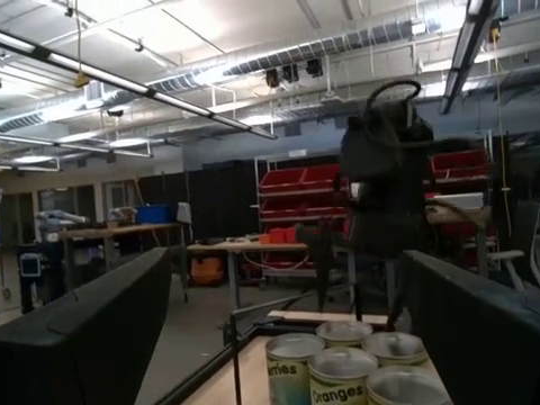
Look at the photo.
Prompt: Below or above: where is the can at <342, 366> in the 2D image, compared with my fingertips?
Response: In the 2D image, the can at <342, 366> is below the fingertips.

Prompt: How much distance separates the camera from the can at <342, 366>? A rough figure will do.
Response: 0.34 m.

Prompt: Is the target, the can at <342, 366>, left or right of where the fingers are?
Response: The can at <342, 366>? right.

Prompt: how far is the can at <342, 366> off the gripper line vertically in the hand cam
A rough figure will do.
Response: It's 0.20 m down.

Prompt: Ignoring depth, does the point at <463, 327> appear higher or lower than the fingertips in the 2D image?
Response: The point at <463, 327> is lower in the 2D image.

